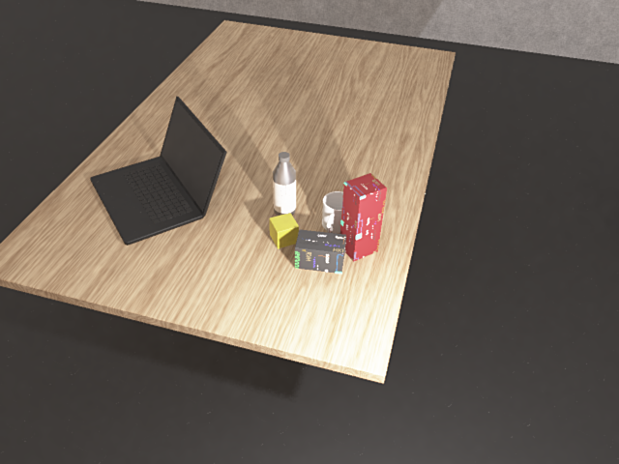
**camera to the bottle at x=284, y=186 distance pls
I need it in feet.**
Roughly 4.9 feet.

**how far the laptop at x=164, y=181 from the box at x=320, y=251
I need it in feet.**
Roughly 1.9 feet in a straight line.

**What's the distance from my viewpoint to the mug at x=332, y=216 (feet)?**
Its depth is about 4.9 feet.

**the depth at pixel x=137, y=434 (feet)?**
Depth: 5.8 feet.

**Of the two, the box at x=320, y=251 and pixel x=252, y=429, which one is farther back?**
That's pixel x=252, y=429.

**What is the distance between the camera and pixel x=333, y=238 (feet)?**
Estimated at 4.6 feet.

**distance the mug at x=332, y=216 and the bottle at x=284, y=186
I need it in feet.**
That's roughly 0.5 feet.

